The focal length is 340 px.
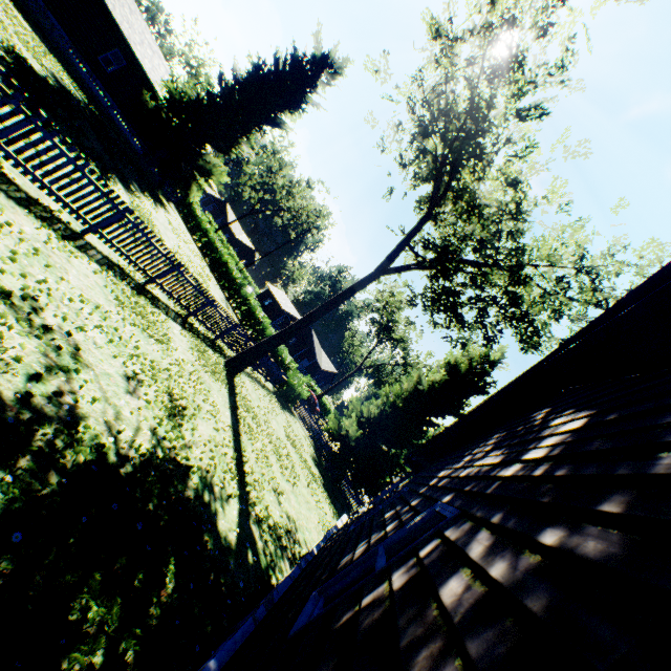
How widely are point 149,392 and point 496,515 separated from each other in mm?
7047

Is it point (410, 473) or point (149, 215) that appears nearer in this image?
point (410, 473)

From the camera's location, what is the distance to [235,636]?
340 cm

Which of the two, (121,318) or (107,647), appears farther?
(121,318)

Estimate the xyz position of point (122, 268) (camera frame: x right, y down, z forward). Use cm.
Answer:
(-625, -195, 982)

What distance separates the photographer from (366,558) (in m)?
3.43

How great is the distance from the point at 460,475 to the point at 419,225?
15.1 m

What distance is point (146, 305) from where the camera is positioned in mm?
9852

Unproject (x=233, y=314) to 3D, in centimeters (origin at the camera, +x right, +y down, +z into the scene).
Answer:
(-857, -180, 2814)

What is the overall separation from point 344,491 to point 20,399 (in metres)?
23.9

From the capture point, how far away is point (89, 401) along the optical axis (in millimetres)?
5117

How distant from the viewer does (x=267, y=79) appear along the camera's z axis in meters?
27.0

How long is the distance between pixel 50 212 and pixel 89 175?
1.23m

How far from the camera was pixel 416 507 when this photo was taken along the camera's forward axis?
4.23 metres

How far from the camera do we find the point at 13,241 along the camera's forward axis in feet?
18.9

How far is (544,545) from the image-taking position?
133 cm

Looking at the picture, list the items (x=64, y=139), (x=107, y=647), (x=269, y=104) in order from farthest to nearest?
(x=269, y=104) > (x=64, y=139) > (x=107, y=647)

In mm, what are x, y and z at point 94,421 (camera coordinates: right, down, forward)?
(-3608, 1297, 5031)

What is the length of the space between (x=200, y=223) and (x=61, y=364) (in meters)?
33.4

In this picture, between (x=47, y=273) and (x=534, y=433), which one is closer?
(x=534, y=433)

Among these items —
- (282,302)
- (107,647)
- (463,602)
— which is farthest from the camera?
(282,302)

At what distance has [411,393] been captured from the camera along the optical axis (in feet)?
81.3

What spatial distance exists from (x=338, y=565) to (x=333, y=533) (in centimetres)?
630
